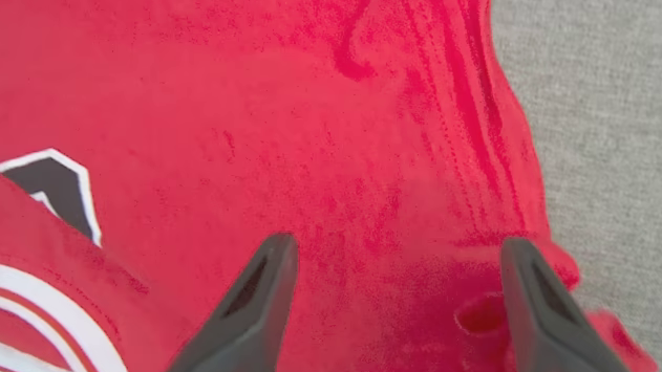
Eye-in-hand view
How far off is the spot at pixel (394,121) from whoever took this picture? Use cm. Number only.
=> 17.1
Tell me how much more distant the spot at pixel (107,304) is than the spot at pixel (623,209). Use cm. Number only.
=> 5.0
Measure how far the spot at pixel (145,354) and the garment at (336,88) are from each other. Use cm. Number only.
=> 12.9
Depth check: is the spot at pixel (145,354) in front of the spot at pixel (414,327) from the camera's point of view?
=> no
